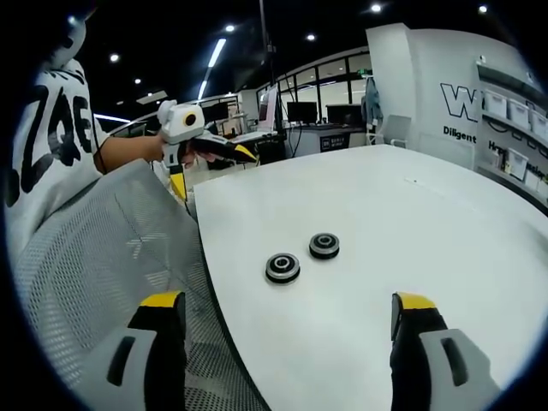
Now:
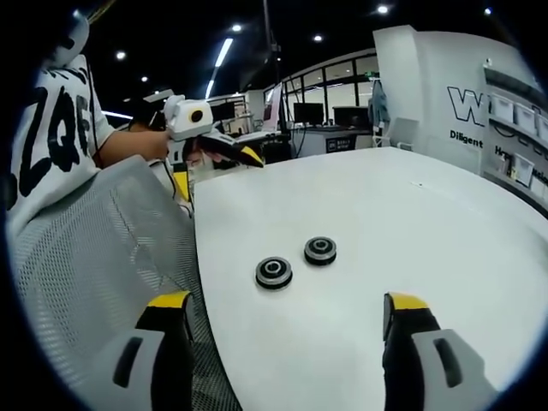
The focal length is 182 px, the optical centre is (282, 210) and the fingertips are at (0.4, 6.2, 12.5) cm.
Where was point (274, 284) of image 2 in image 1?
[283, 278]
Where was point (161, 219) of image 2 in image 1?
[166, 220]
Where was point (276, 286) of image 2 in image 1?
[285, 280]
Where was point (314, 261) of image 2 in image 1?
[319, 255]
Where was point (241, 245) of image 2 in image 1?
[248, 243]
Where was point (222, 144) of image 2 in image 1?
[215, 144]
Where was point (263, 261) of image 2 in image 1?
[272, 257]
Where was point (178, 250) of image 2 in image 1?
[184, 250]
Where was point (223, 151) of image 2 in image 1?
[217, 150]
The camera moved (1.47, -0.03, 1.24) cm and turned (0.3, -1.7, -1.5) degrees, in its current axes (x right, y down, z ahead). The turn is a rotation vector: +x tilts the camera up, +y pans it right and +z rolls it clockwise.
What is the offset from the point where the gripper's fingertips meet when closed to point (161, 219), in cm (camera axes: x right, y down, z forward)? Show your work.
Match in image 1: (166, 220)
Lens distortion: too large to triangulate
Depth by eye: about 25.9 cm
Right of the camera: about -20.6 cm
Down from the camera: about 1.6 cm
Offset = (right, down, depth) - fingertips = (-20.6, 1.6, 25.9) - (0.4, 6.2, 12.5) = (-21.0, -4.6, 13.4) cm
Between the fingers? no
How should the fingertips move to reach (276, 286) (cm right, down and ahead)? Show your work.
Match in image 1: (285, 280)
Lens distortion: small
Without the rotation = (285, 280) rotated by (-0.3, 1.7, 1.5) degrees = (289, 281)
Shift in x = 289 - 276 = 13 px
Pixels from centre = 289 - 282 = 7 px
Depth = (focal length * move right - pixels from centre * move ahead) / shift = (182 * 1.47 - 7 * 1.24) / 13 = (267.54 - 8.68) / 13 = 258.86 / 13 = 19.9 cm
Right of the camera: about -0.6 cm
Down from the camera: about 8.9 cm
Offset = (right, down, depth) - fingertips = (-0.6, 8.9, 19.9) - (0.4, 6.2, 12.5) = (-1.0, 2.7, 7.4) cm
Between the fingers? no
